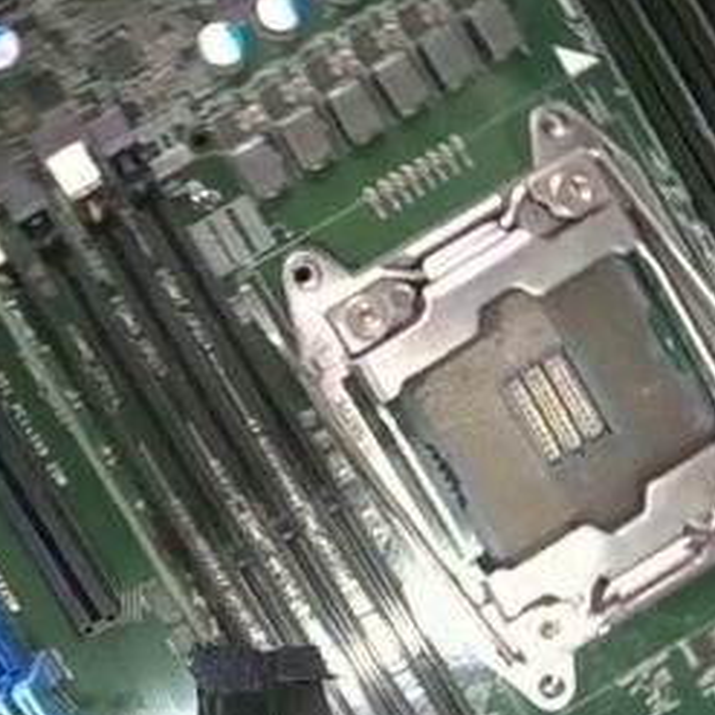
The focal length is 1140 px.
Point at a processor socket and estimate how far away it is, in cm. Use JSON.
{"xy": [542, 383], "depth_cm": 22.1}
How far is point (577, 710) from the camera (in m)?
0.226
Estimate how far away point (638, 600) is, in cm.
22.1
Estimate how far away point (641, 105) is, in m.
0.222
